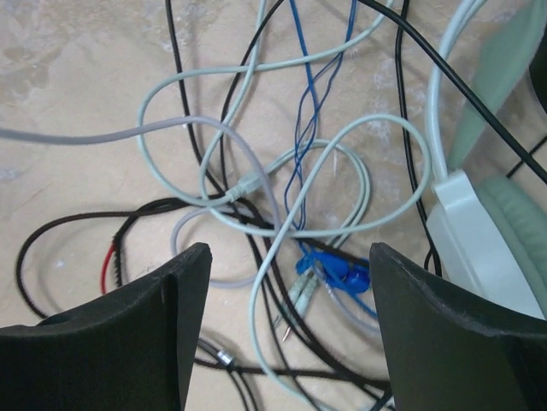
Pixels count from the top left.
(1) How far back from the lens is the surface at (511, 319)? No need to be exact. Tell me briefly.
Solution: The surface at (511, 319) sits 69 millimeters from the camera.
(2) Tell me how far it is between the surface at (460, 139) and the surface at (397, 169). No need to be exact. Answer in a sentence.
Solution: From the surface at (460, 139) to the surface at (397, 169) it is 61 millimeters.
(3) Determine the distance from the surface at (375, 17) to the surface at (132, 147). No need to be exact. Reply in plain English.
Solution: Straight-line distance, the surface at (375, 17) to the surface at (132, 147): 196 millimeters.
(4) Need to know if the surface at (203, 211) is further from the camera than the surface at (460, 139). Write 1 for yes and 0 for no.
Solution: 1
